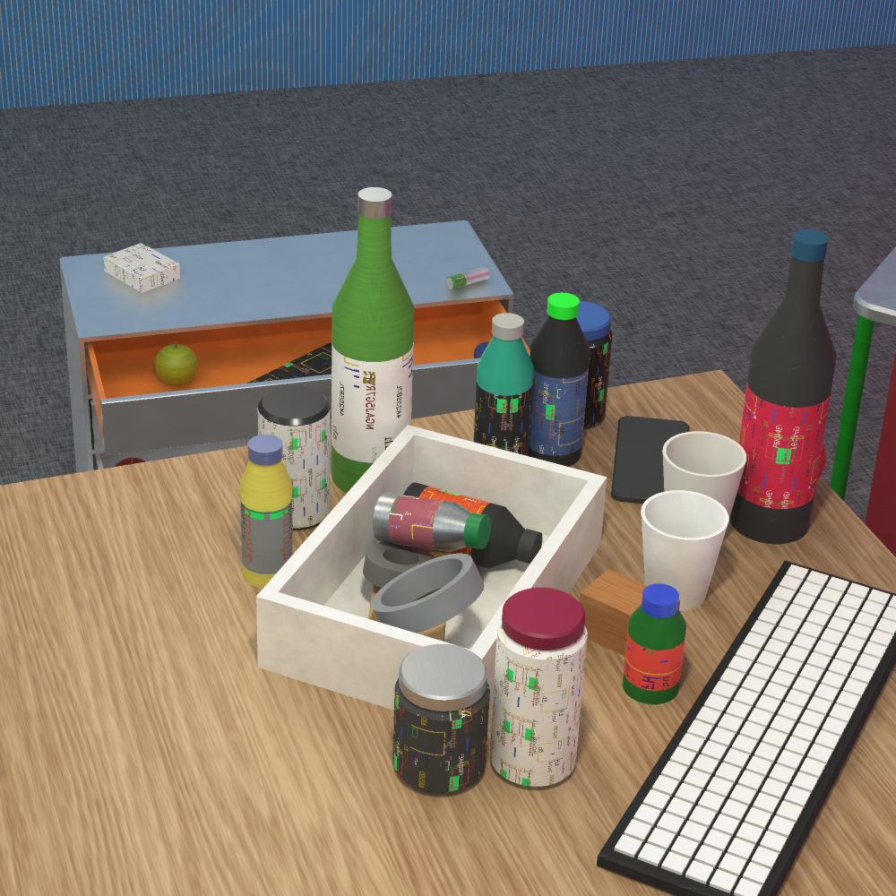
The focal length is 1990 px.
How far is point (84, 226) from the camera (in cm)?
438.5
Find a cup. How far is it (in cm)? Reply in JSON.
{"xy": [682, 542], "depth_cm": 171.6}
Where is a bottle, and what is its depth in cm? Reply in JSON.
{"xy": [428, 523], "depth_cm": 171.8}
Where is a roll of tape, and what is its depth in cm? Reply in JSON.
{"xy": [423, 582], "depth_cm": 170.5}
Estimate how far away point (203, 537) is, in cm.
184.0
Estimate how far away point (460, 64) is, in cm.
517.9
